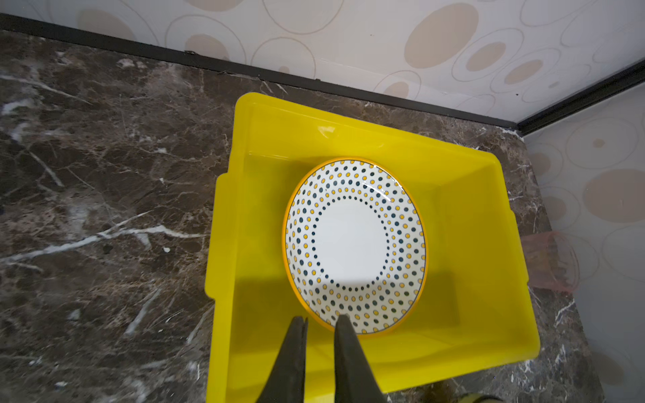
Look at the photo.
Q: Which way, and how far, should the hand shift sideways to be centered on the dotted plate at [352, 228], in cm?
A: It comes to 4.7 cm to the right.
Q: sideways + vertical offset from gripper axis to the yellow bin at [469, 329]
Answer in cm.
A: It's 21.8 cm to the right and 21.5 cm down.
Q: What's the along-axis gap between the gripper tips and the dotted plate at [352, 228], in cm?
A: About 19.3 cm.
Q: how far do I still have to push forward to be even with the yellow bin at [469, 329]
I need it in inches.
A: Still 5.9 in.
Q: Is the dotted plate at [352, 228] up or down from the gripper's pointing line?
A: Shift down.
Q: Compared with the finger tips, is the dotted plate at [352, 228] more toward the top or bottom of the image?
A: The dotted plate at [352, 228] is nearer the top of the image than the finger tips.
